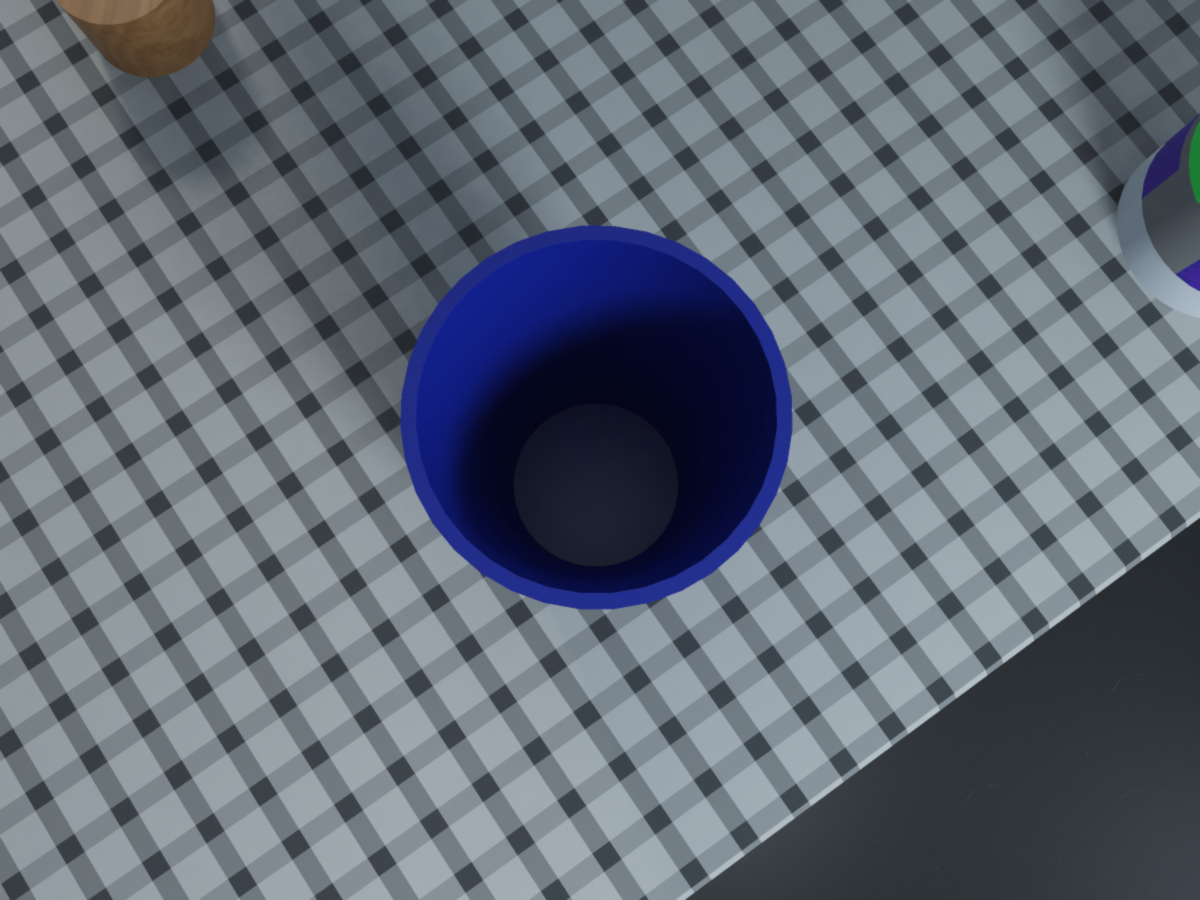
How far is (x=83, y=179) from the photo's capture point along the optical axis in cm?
31.9

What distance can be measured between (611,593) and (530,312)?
0.070 m

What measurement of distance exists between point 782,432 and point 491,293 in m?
0.065

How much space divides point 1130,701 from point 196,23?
1.171 meters

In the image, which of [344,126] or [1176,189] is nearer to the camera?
[1176,189]

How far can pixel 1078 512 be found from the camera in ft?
0.996

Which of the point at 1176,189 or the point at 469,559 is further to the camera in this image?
the point at 1176,189

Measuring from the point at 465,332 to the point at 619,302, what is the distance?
0.038 metres

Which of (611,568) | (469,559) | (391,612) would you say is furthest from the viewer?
(391,612)

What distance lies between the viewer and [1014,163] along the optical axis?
0.322 meters

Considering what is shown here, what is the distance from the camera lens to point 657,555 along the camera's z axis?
260 millimetres

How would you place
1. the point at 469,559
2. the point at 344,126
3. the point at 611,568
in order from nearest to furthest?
the point at 469,559
the point at 611,568
the point at 344,126

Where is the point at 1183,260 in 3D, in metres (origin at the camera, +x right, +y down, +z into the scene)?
(0.162, -0.053, 0.294)

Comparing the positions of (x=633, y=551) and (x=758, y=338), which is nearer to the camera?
(x=758, y=338)

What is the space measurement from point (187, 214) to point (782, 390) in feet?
0.671

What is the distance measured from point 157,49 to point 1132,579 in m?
1.165

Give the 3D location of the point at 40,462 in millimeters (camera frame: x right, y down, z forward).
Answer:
(-161, 4, 305)

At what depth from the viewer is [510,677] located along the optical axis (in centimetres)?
29.5

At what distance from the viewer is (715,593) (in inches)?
11.78

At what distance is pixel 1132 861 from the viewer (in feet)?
3.716

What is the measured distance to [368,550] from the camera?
30.1cm

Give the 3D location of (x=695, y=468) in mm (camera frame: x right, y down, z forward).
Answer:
(25, 5, 276)

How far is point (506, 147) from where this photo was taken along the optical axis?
322mm
